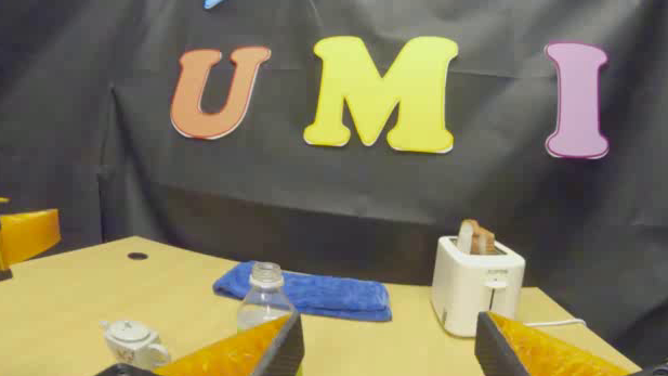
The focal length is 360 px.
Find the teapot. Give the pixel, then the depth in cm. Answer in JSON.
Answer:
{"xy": [133, 342], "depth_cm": 32.0}

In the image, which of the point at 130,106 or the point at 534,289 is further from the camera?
the point at 130,106

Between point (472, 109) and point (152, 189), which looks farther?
point (152, 189)

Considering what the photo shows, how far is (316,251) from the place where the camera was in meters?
0.849

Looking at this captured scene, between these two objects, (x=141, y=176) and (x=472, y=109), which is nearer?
(x=472, y=109)

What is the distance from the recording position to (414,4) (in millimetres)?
774

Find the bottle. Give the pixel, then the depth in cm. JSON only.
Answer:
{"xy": [263, 297], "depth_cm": 30.1}

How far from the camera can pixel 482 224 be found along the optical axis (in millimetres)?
715

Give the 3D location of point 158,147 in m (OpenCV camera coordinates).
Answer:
(-0.585, -0.135, 1.037)

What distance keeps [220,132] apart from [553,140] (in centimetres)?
86.1

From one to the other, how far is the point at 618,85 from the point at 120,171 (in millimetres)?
1589

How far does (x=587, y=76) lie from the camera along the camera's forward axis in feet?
1.930

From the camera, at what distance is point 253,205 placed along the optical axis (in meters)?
0.899

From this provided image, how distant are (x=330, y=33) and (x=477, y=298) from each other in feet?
2.615

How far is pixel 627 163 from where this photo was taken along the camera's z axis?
1.847 ft

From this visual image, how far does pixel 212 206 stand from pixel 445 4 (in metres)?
0.885

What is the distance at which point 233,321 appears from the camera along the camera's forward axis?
1.821ft

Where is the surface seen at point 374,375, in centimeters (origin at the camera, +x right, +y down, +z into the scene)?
(4.2, 29.5, 41.5)

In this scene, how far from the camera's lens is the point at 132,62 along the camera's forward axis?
1.138 metres
